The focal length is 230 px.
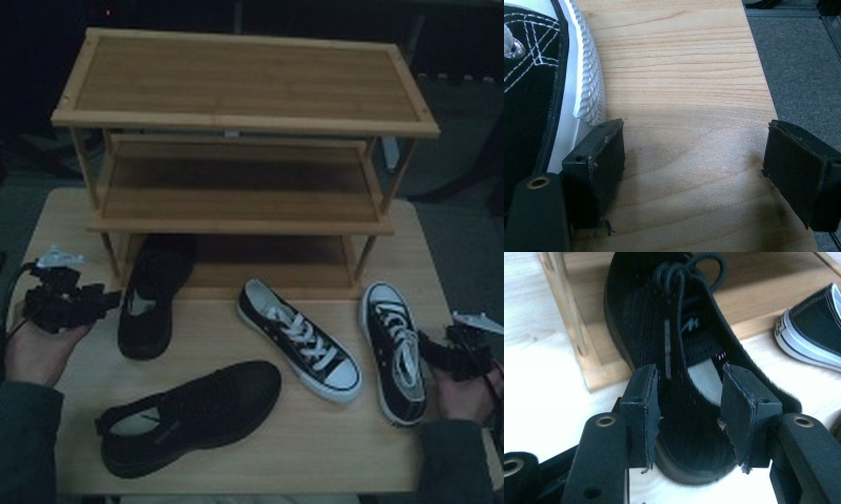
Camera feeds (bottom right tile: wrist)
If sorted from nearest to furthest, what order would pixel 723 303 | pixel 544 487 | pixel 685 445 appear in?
pixel 544 487, pixel 685 445, pixel 723 303

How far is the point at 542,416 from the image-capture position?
0.21 meters

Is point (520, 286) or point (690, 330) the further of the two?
point (520, 286)

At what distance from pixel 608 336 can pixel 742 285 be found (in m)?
0.21

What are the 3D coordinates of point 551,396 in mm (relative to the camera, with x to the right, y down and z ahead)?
(-115, 18, 218)

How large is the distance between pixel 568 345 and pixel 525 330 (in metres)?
0.05

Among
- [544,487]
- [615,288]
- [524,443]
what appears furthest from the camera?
[615,288]

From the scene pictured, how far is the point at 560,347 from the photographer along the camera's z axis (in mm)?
244

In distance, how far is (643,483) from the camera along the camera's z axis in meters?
0.20

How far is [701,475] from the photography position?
0.572 feet

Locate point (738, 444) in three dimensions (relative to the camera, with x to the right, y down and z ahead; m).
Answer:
(0.024, 0.025, 0.086)

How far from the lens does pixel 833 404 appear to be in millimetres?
273

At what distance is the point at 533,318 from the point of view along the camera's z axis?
0.26 meters

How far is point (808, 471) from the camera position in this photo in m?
0.06

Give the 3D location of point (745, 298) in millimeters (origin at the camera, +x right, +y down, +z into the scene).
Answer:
(103, -113, 330)

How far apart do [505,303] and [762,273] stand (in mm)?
357

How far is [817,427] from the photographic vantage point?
68 millimetres

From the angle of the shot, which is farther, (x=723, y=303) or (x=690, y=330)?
(x=723, y=303)

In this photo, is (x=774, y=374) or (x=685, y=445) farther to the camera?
(x=774, y=374)

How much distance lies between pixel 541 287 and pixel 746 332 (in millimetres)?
259

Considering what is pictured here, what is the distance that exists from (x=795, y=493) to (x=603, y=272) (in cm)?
32.0

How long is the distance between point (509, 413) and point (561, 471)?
7.05 inches

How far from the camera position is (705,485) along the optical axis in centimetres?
20.4
